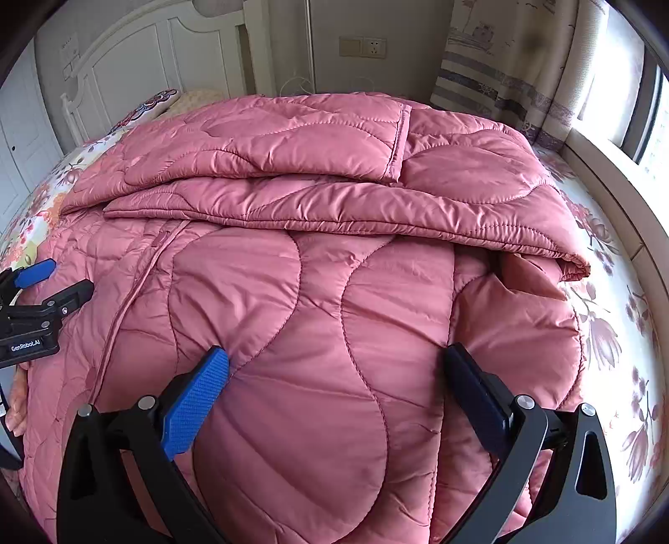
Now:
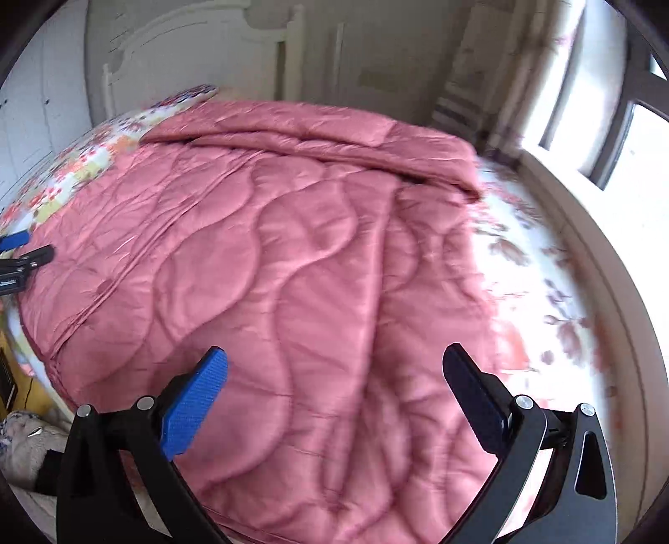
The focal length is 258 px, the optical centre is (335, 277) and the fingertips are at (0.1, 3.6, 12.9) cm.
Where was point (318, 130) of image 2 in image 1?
[279, 157]
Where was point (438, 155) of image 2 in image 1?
[512, 184]
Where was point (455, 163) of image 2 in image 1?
[543, 203]
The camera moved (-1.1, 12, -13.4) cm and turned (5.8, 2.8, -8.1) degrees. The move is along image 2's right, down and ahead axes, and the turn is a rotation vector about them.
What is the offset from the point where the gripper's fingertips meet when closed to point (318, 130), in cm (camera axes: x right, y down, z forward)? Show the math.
Same point in image 1: (279, 157)
Lens distortion: too large to triangulate
Estimated depth ≈ 27.5 cm
Right of the camera ≈ -2.1 cm
Down from the camera ≈ -17.7 cm
From the fingertips = (right, down, depth) − fingertips = (-2.1, -17.7, 27.5) − (0.1, 3.6, 12.9) = (-2.2, -21.3, 14.6) cm
Would the fingertips close on that exact spot? no
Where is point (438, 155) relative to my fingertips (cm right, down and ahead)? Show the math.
Same point in image 1: (512, 184)
Lens distortion: too large to triangulate
Estimated depth ≈ 26.9 cm
Right of the camera ≈ 12.4 cm
Down from the camera ≈ -14.8 cm
From the fingertips = (right, down, depth) − fingertips = (12.4, -14.8, 26.9) − (0.1, 3.6, 12.9) = (12.3, -18.4, 14.0) cm
Would the fingertips close on that exact spot? no
